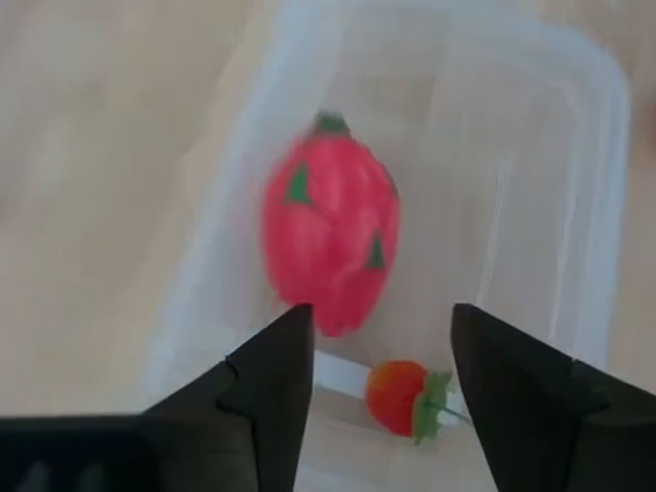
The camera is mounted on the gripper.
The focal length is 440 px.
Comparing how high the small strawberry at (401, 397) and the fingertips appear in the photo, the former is lower.
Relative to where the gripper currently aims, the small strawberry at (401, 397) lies 0.8 centimeters to the right and 4.3 centimeters down.
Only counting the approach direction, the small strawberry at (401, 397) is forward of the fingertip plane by 2.7 centimeters.
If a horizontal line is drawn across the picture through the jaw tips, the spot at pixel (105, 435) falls below it.
